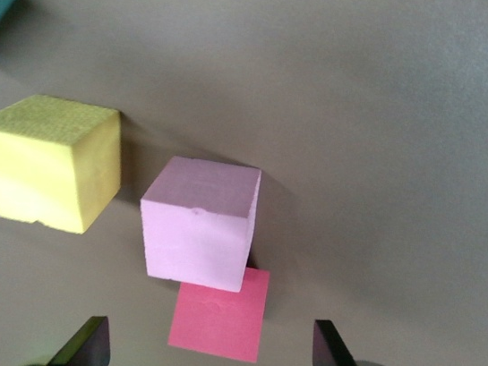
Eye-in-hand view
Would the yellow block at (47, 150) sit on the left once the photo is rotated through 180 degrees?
no
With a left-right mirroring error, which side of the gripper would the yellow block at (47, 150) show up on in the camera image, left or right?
right
